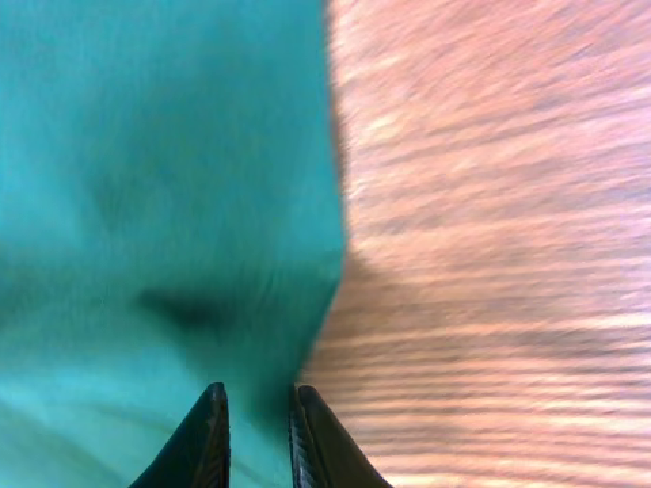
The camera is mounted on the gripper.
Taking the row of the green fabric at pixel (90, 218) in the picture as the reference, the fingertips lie below it.
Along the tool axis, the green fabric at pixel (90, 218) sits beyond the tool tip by 90 millimeters.
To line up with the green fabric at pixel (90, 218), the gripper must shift left.
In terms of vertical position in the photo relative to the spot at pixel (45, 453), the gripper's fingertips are further up.
